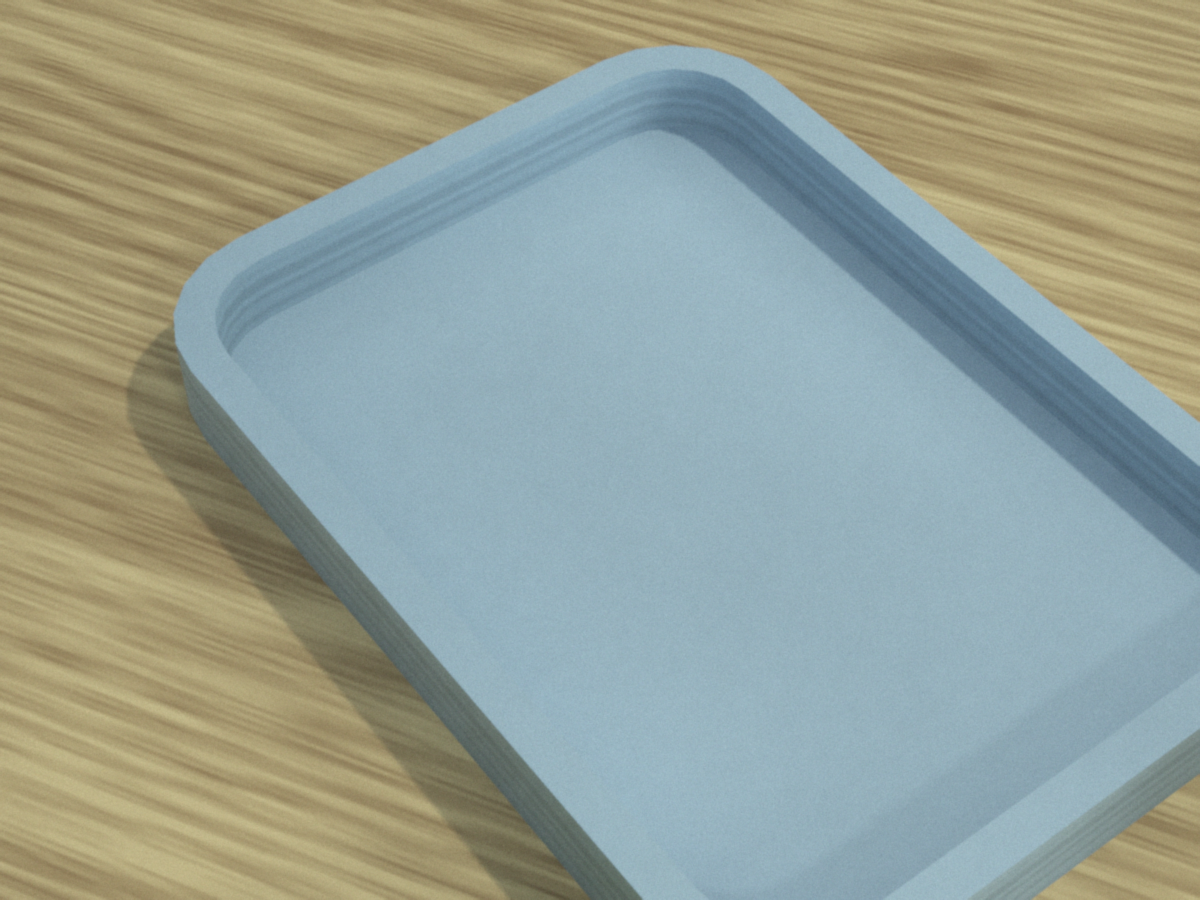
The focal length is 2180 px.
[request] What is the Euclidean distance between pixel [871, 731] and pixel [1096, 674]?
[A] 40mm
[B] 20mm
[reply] [A]
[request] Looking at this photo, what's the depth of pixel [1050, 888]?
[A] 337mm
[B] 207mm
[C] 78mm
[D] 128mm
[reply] [A]
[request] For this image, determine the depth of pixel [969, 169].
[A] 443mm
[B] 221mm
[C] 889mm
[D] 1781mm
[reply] [A]
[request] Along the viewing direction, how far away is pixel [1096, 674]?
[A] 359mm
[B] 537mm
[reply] [A]
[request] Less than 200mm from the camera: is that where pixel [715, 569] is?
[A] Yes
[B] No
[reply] [B]
